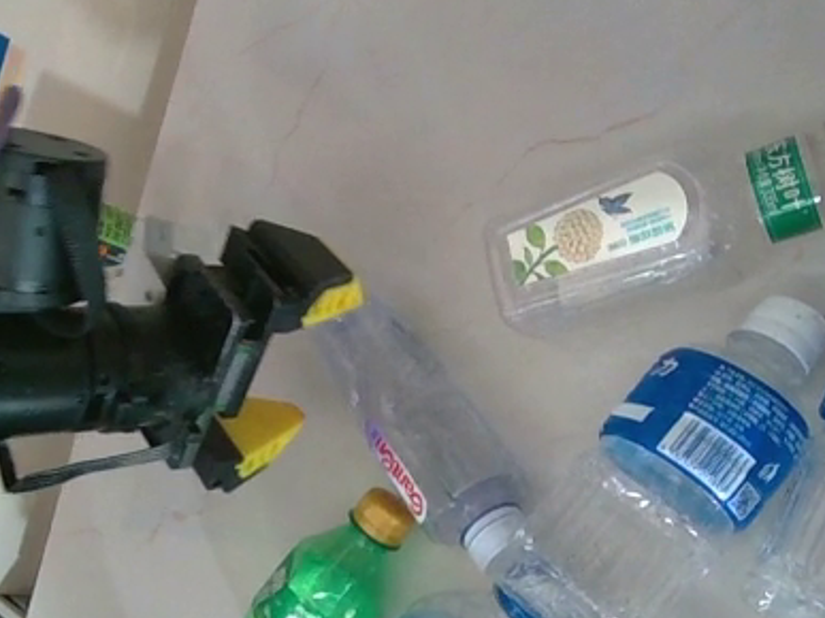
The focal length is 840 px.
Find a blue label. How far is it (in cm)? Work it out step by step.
Position in the image: (702, 414)
Edge pixels: (682, 469), (748, 373)
Apparent span = sqrt((748 - 682)^2 + (469 - 373)^2) = 116 px
True span ≈ 4.4 cm
Depth = focal length * true span / apparent span = 840 * 4.4 / 116 = 31.9 cm
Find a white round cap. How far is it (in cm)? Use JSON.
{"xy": [787, 320], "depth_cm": 32.5}
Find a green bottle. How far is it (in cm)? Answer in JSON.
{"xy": [318, 606], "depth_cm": 42.7}
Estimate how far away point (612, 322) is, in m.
0.407
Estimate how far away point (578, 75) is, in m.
0.456
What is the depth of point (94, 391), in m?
0.352
